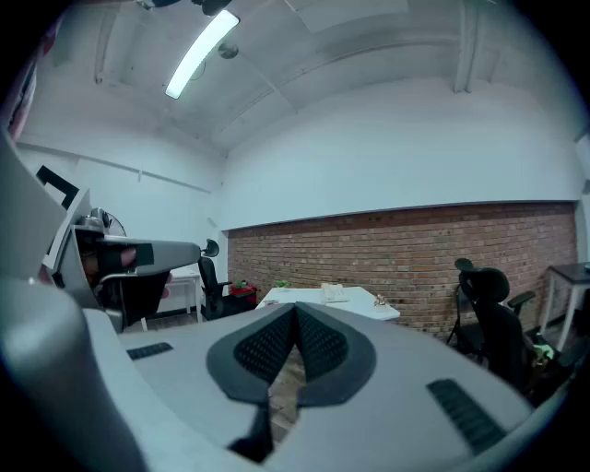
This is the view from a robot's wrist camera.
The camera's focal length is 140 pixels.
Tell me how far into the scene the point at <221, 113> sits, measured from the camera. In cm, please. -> Roughly 165.1 cm.
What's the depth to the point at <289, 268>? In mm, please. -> Roughly 1647 mm.
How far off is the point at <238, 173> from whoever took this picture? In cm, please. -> Roughly 221.6 cm.
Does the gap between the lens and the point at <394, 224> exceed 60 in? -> Nope.
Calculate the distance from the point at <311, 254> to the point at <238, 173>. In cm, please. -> Roughly 186.4 cm.
